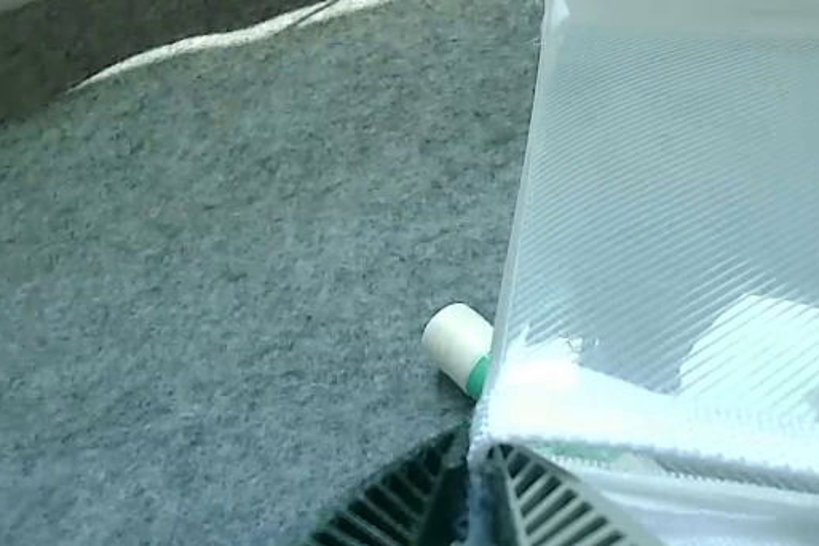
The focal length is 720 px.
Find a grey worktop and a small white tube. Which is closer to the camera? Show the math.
Grey worktop: pixel (192, 269), depth ≈ 27.1 cm
Small white tube: pixel (455, 339), depth ≈ 20.5 cm
Comparison: 20.5 < 27.1
Closer: small white tube
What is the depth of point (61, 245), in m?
0.296
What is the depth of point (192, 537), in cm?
21.4
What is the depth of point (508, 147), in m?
0.266
